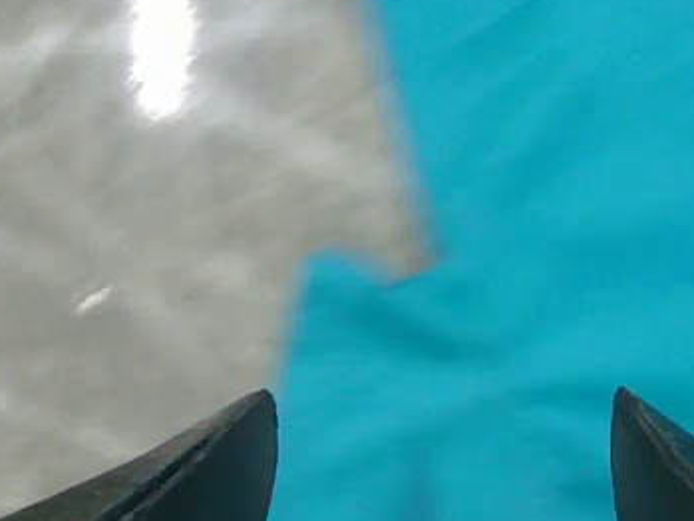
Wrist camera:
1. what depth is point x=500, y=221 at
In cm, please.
29.0cm.
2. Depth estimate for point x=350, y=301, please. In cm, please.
29.2cm.
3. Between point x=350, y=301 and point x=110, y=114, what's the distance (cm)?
10.7cm.
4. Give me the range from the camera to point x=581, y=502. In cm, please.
28.9cm.
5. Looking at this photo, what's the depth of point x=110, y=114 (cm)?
29.6cm.
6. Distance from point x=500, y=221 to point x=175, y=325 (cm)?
12.5cm.
